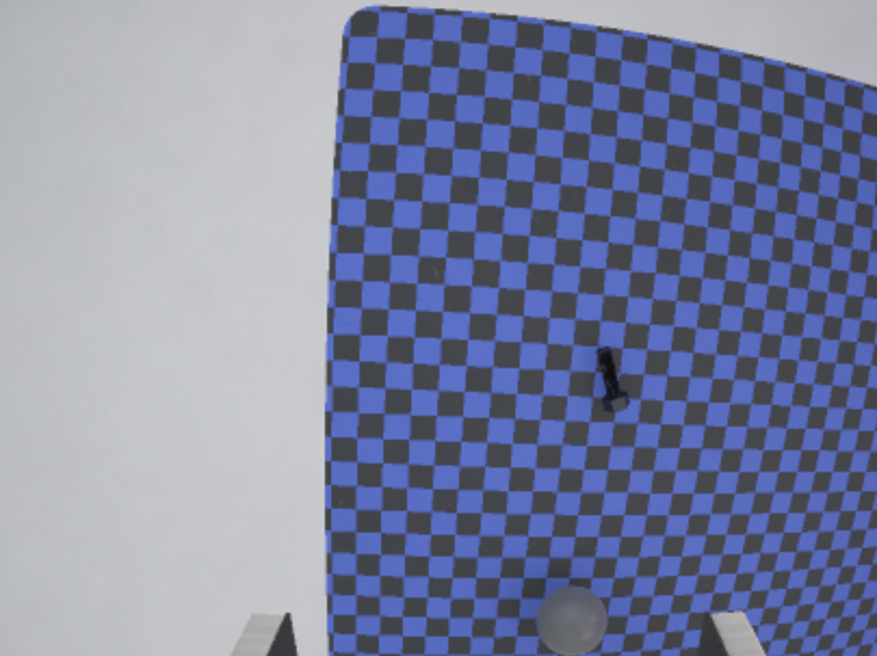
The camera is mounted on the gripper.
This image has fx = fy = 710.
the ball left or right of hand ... Right.
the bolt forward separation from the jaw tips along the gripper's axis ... 9 inches.
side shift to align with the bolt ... 2 inches right.
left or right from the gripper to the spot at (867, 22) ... Right.
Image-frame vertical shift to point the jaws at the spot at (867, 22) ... Up.
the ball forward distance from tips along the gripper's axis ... 8 inches.
